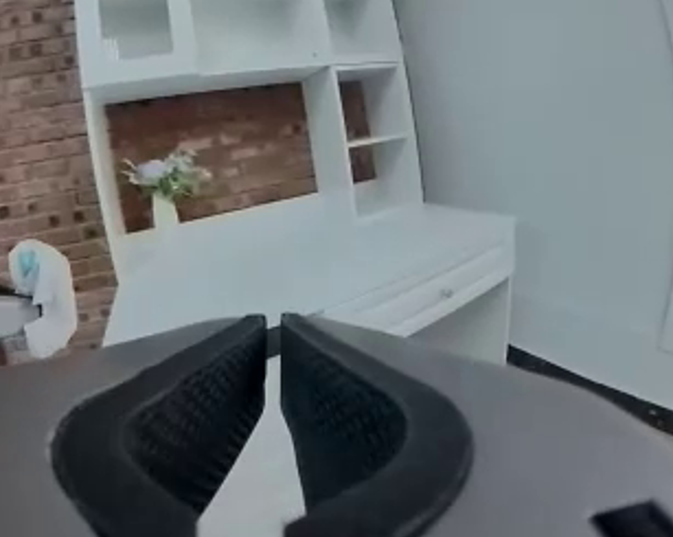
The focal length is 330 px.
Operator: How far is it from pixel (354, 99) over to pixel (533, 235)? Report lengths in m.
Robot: Roughly 0.856 metres.
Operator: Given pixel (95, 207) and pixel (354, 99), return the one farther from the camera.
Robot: Pixel (354, 99) is the farther one.
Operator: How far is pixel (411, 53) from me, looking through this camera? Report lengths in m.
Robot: Pixel (411, 53) sits about 1.260 metres away.
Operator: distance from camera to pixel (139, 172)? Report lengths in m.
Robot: Somewhere near 0.799 metres.
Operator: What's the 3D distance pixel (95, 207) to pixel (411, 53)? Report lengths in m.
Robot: About 1.435 metres apart.
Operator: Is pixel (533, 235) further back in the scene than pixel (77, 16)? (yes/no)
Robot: yes
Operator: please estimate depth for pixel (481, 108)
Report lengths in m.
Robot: Looks like 1.132 metres.
